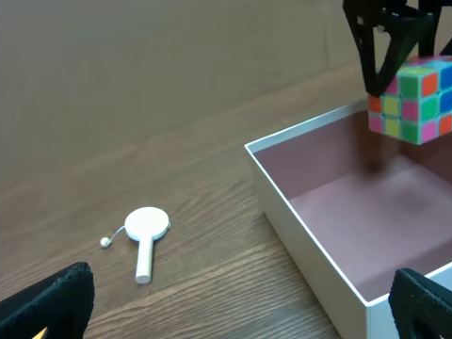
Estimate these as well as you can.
(1) How much distance separates the camera from the cube located at (424, 97) (centimetres)? Return JSON.
Solution: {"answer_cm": 23.1}
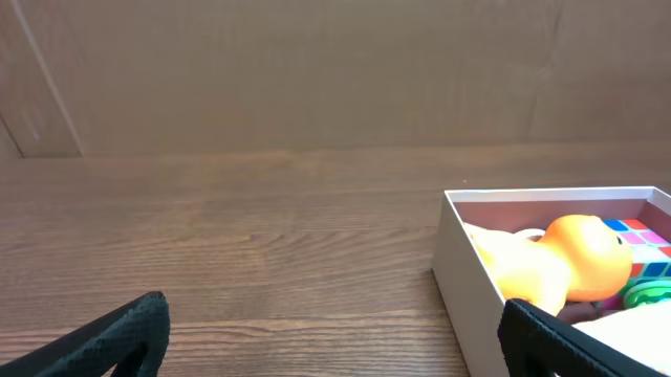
(2) How much distance separates the camera from the orange toy (centimetres)? Return JSON.
Solution: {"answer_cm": 25.6}
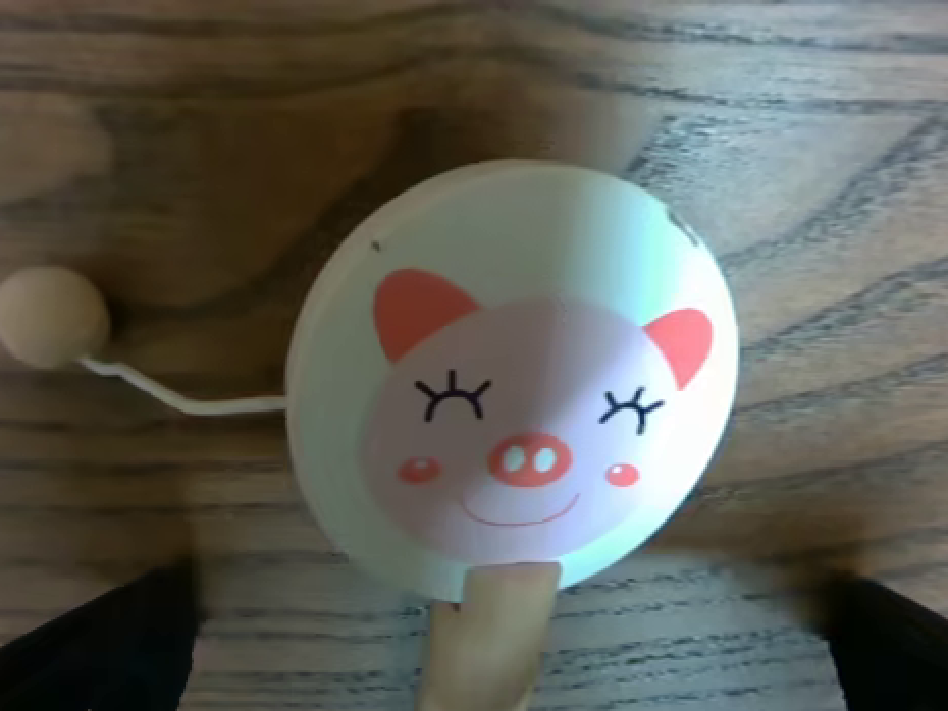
(3) How much distance separates the camera from the pale bead (centimetres)? Return JSON.
Solution: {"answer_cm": 8.1}
